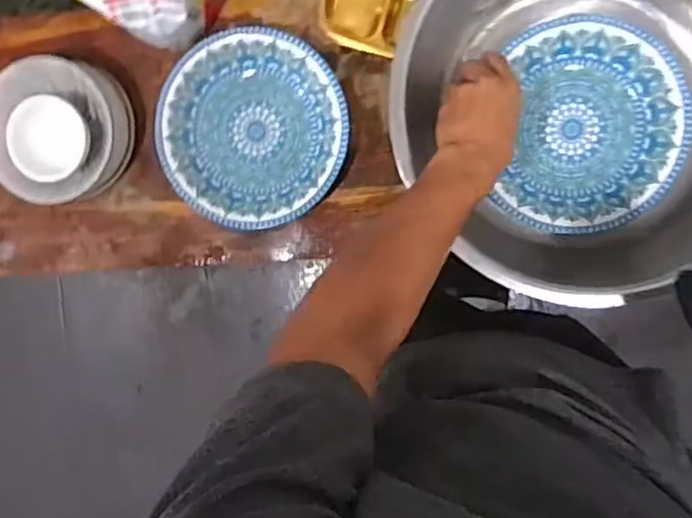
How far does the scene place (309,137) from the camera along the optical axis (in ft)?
2.484

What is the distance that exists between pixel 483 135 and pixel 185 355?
4.635ft

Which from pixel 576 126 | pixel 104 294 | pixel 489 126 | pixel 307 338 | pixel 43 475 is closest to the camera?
pixel 307 338

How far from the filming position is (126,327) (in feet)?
5.751

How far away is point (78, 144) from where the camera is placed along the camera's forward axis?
0.755 metres

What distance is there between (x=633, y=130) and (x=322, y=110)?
1.148ft

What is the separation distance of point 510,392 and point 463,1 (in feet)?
1.543

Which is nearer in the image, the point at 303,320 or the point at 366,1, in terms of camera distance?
the point at 303,320

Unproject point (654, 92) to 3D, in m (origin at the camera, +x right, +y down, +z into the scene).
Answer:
(0.332, -0.179, 0.677)

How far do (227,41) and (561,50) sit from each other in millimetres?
380

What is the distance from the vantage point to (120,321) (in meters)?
1.732

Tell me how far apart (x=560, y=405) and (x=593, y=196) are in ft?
1.081

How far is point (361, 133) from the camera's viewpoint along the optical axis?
76.6 centimetres

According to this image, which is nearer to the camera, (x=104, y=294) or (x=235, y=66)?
(x=235, y=66)

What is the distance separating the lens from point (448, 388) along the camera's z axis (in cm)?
47.9

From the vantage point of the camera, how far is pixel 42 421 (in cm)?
207.5

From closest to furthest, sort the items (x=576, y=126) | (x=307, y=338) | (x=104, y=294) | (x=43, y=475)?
(x=307, y=338)
(x=576, y=126)
(x=104, y=294)
(x=43, y=475)

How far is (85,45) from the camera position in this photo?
0.822 metres

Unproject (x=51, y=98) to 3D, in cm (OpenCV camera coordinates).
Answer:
(-34.1, -18.6, 72.8)

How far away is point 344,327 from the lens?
1.395ft

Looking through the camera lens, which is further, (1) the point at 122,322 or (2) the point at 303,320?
(1) the point at 122,322

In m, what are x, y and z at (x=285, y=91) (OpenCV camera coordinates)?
(-0.073, -0.201, 0.753)

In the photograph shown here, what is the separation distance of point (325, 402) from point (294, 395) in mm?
19
